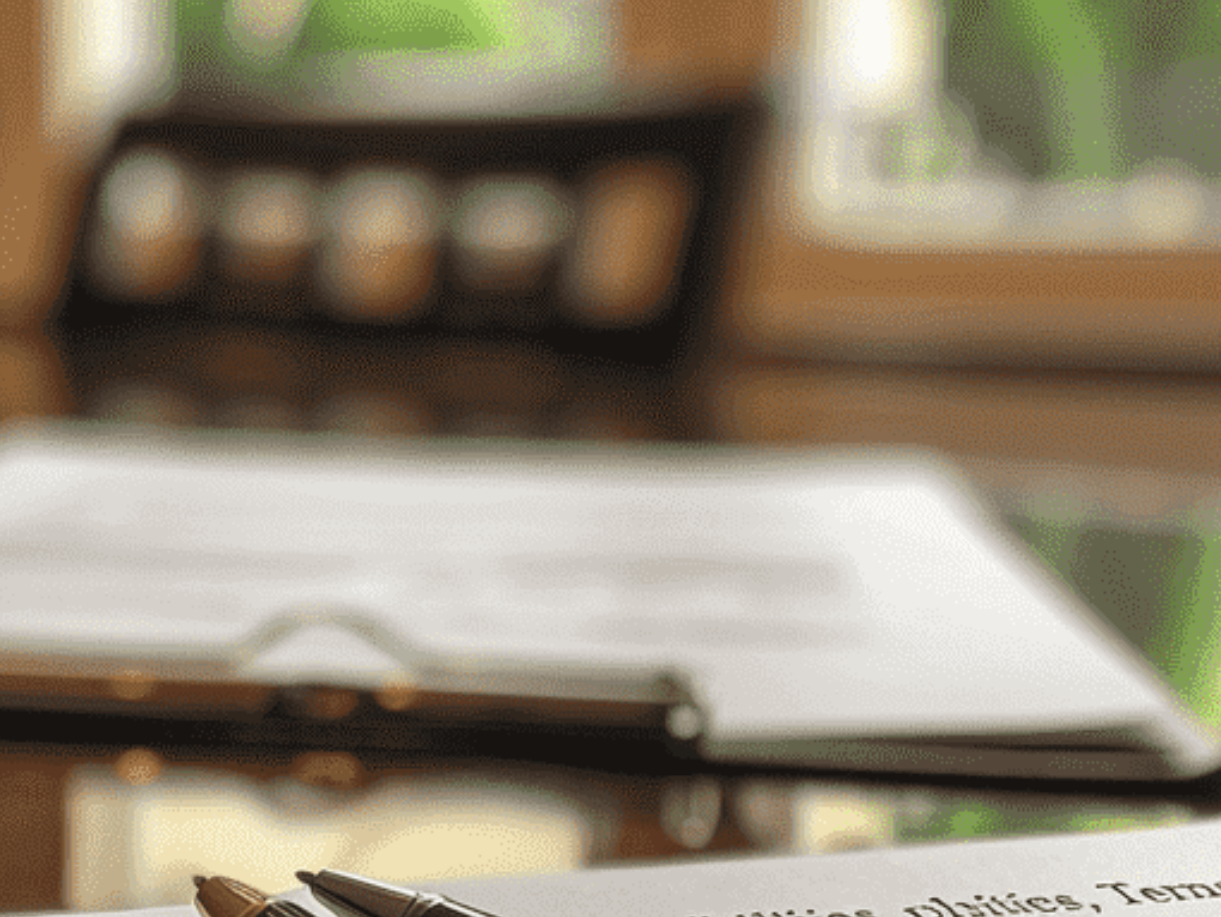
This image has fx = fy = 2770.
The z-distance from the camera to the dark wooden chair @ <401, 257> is 1.82 m.
